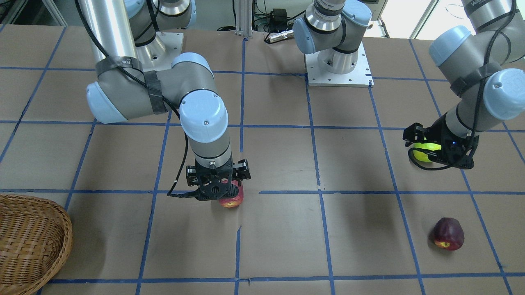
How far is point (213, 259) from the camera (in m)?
0.754
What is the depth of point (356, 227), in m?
0.820
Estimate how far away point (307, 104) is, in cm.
103.3
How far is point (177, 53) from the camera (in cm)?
111.2
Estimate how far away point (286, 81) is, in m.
1.087
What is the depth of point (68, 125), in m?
0.940
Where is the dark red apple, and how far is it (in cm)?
(448, 234), 74.9 cm
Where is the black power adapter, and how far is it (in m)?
(278, 22), 2.243 m
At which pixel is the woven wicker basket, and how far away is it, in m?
(36, 234), 0.748 m
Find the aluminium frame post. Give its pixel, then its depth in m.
(244, 8), 1.088 m
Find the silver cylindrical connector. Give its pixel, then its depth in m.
(285, 35), 1.174 m
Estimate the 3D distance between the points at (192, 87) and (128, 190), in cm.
48.2
